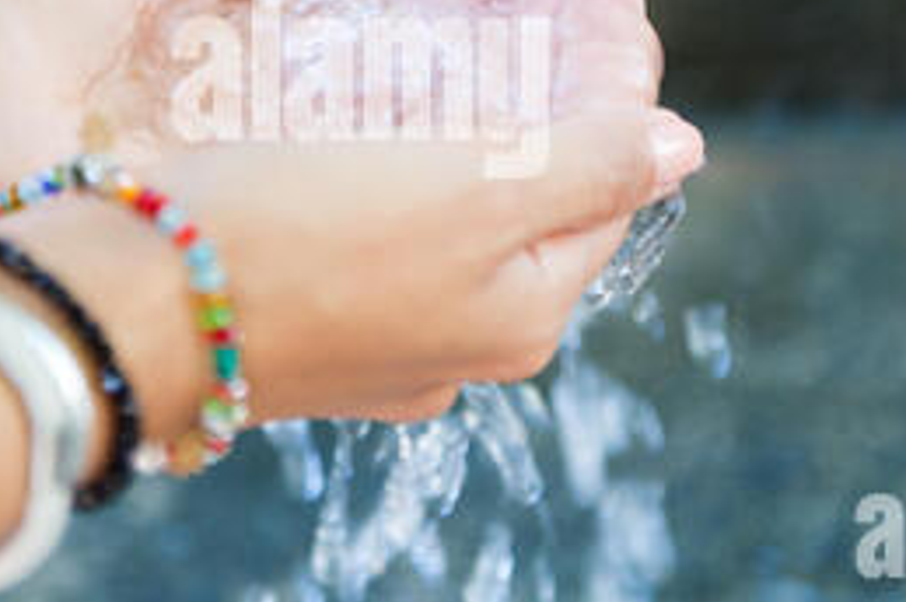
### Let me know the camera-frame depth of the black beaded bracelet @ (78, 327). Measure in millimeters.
494mm, roughly.

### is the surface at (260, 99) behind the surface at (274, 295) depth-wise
Yes

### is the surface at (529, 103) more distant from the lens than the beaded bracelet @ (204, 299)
Yes

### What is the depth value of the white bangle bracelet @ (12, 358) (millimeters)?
Roughly 478mm from the viewpoint.

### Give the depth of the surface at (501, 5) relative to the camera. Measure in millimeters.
The surface at (501, 5) sits about 704mm away.

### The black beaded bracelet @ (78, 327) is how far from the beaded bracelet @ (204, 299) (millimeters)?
I'd say 36mm.

